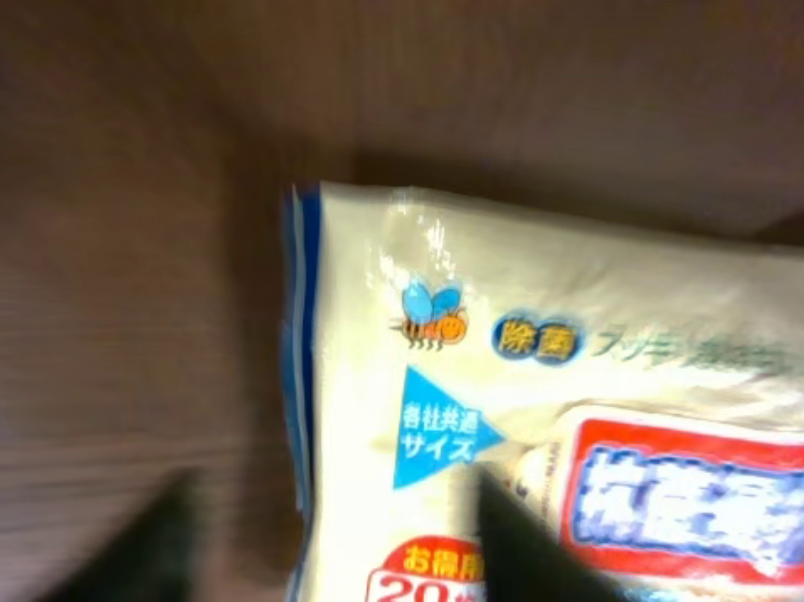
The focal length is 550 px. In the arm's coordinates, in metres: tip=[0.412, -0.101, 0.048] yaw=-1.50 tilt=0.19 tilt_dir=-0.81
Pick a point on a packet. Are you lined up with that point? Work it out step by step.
Packet: pixel (626, 364)
Where the gripper would land: (309, 384)
Offset right in the picture ≈ 0.076 m
Offset up in the picture ≈ 0.007 m
Picture right, in the arm's axes = (cos(yaw), sin(yaw)) = (cos(-1.50), sin(-1.50)) = (0.071, -0.997)
Picture up, in the arm's axes = (-sin(yaw), cos(yaw)) = (0.997, 0.071)
Move = offset right × picture right + offset up × picture up = 0.076 × (0.071, -0.997) + 0.007 × (0.997, 0.071) = (0.012, -0.075) m
New position = tip + move = (0.412, -0.101) + (0.012, -0.075) = (0.424, -0.176) m
Distance to move = √(0.012² + (-0.075)²) = 0.076 m
Lined up (within 0.02 m)? 0.076 ≥ 0.02, so no
